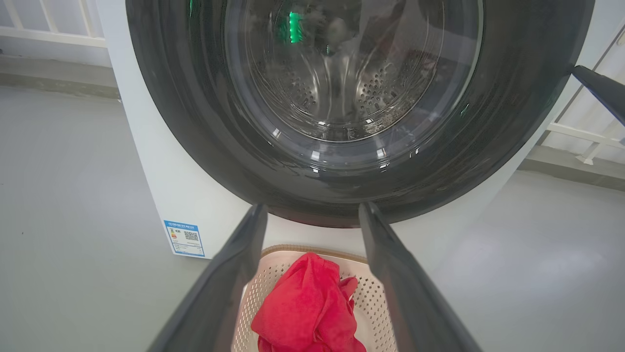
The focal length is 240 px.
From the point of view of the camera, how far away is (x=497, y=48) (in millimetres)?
245

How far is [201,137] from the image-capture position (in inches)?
12.21

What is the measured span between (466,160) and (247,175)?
0.995 ft

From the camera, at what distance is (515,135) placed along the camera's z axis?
0.930 ft

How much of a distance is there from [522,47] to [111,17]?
0.450 m

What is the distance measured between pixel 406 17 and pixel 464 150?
0.594 feet

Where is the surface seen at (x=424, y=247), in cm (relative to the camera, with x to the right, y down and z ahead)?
(22.0, 14.9, 45.9)

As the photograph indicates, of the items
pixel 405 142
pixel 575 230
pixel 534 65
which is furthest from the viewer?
pixel 575 230

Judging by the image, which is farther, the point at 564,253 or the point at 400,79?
the point at 564,253

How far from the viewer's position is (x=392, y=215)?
1.221 ft

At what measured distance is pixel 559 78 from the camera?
9.49 inches

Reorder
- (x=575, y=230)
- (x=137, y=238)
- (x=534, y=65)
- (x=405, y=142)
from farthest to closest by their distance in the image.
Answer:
(x=575, y=230)
(x=137, y=238)
(x=405, y=142)
(x=534, y=65)

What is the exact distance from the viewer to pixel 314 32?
0.937 feet

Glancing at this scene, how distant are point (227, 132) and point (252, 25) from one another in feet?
0.441

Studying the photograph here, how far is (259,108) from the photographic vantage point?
13.05 inches

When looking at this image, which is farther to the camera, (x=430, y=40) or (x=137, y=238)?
(x=137, y=238)

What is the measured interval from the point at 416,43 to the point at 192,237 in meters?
0.515

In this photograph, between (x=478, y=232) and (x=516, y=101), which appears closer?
(x=516, y=101)

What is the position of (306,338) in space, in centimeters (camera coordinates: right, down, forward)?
(-0.7, 24.4, 34.2)

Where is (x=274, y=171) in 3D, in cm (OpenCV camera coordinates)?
(-5.5, 0.1, 35.4)

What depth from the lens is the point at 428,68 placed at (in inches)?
11.47

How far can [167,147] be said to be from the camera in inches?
13.87

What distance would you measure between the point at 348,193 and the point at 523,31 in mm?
275
